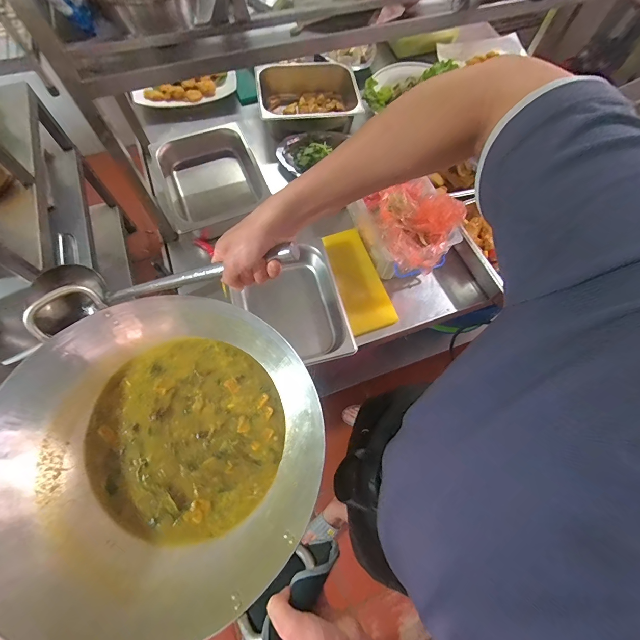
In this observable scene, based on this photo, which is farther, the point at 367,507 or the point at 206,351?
the point at 206,351

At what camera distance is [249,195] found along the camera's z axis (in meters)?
0.950

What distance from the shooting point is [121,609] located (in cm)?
44.9

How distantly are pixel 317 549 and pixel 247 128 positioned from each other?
1.176 m

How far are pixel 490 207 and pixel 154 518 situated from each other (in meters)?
0.646

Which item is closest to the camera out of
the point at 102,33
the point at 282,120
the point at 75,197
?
the point at 102,33

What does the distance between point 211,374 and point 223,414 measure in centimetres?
7.9

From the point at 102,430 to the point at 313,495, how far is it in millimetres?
390

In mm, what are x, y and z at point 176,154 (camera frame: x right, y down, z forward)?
(-412, -475, 945)

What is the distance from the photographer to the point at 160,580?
482 mm

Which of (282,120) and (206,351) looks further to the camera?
(282,120)

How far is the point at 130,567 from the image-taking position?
1.623 ft

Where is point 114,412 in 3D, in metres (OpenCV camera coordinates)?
(-0.372, 0.167, 0.596)

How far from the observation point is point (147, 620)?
435mm

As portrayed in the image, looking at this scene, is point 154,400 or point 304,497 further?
point 154,400

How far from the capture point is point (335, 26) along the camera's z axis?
0.621 m

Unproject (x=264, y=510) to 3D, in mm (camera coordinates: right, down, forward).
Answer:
(-90, 311, 538)

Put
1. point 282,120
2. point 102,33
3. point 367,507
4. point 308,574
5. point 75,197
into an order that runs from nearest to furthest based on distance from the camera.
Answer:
point 308,574
point 367,507
point 102,33
point 282,120
point 75,197

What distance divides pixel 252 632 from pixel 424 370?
1.405 m

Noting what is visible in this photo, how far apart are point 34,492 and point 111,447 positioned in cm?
10.9

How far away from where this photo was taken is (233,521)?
54.0cm

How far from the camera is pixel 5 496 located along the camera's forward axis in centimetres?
47.8

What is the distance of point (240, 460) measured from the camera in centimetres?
57.3
